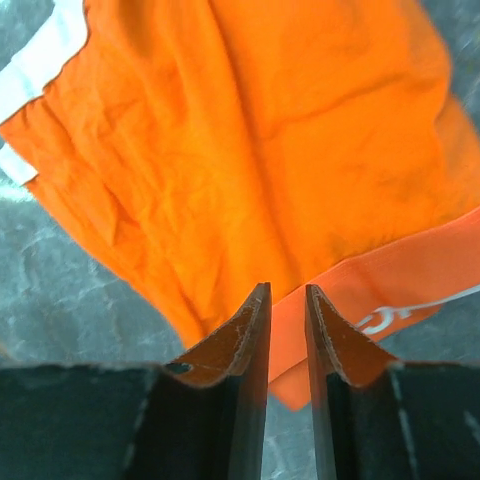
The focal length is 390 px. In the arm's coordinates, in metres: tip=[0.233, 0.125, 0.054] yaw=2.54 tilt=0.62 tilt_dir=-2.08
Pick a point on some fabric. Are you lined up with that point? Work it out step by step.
Fabric: at (222, 147)
Where the gripper would land, going straight down: (292, 269)
Gap right in the image ≈ -0.030 m
Gap up in the image ≈ 0.055 m
Image right, in the arm's axes = (cos(yaw), sin(yaw)) = (cos(2.54), sin(2.54)) = (-0.824, 0.566)
Image up, in the arm's axes = (-sin(yaw), cos(yaw)) = (-0.566, -0.824)
Move = gap right * image right + gap up * image up = -0.030 * (-0.824, 0.566) + 0.055 * (-0.566, -0.824) = (-0.006, -0.062) m
New position = tip + move = (0.233, 0.125) + (-0.006, -0.062) = (0.227, 0.063) m
Length of the move = sqrt((-0.006)^2 + (-0.062)^2) = 0.062 m
Lined up (within 0.02 m)? 0.062 >= 0.02, so no
